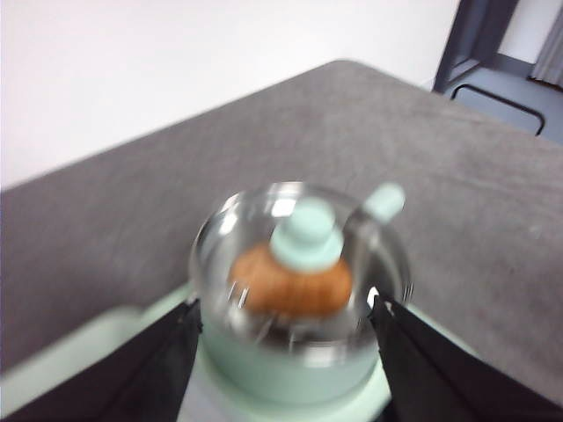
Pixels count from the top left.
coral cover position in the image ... no coral cover in this image
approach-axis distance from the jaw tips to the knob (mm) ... 130
